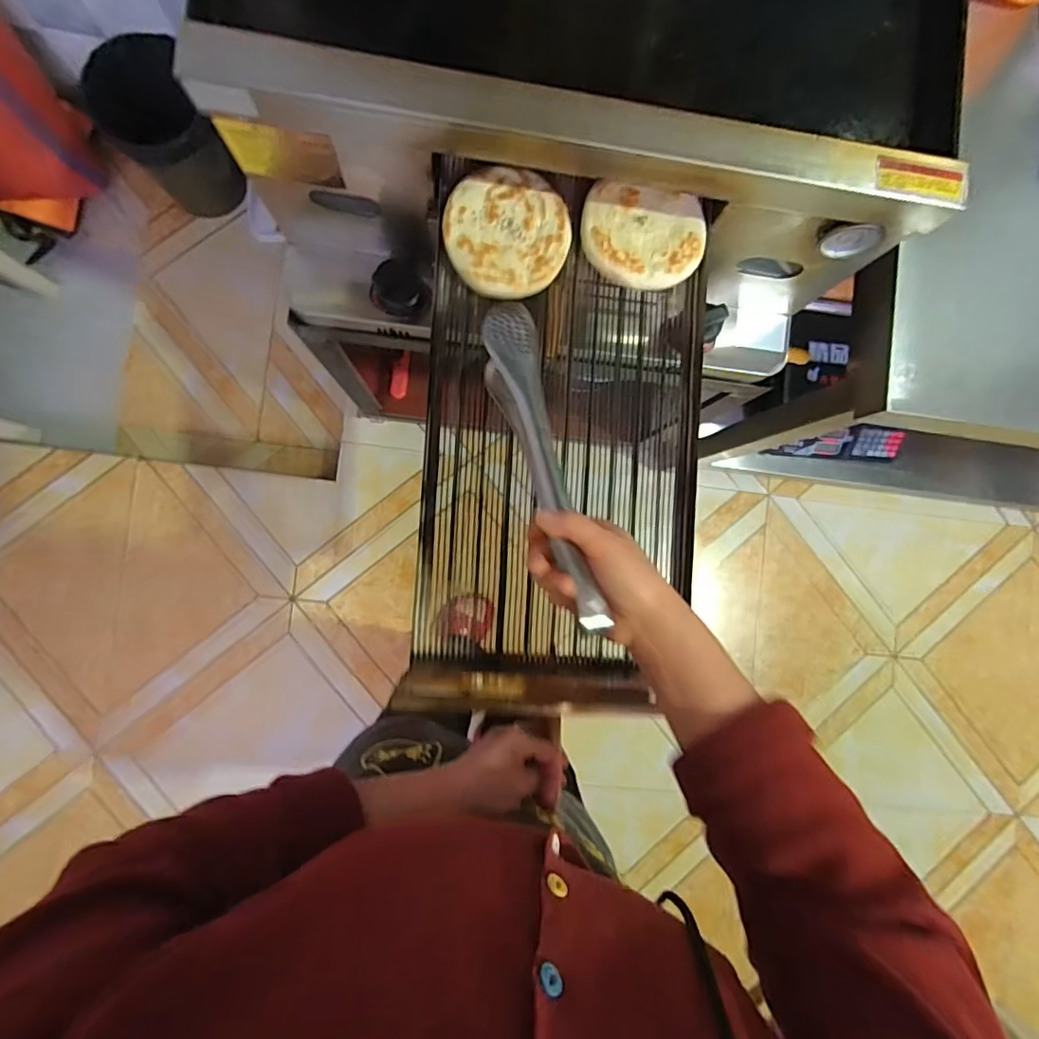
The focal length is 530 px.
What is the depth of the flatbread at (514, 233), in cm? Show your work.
Edge pixels: (506, 167), (506, 300)
True size ≈ 13.0 cm
Size in pixels = 300 - 167 = 133 px
Depth = focal length * true size / size in pixels = 530 * 13.0 / 133 = 51.8 cm
